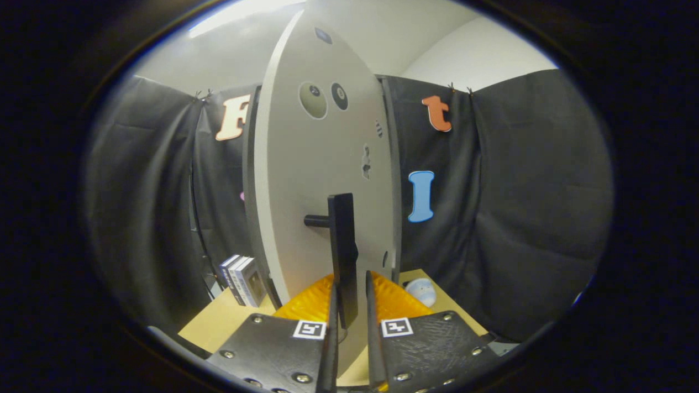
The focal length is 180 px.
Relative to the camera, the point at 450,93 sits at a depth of 878 millimetres.
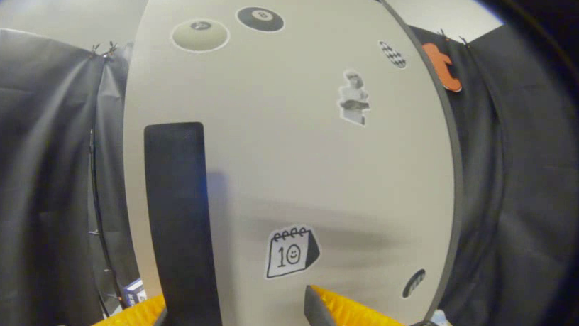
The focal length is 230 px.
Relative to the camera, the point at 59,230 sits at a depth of 480 millimetres.
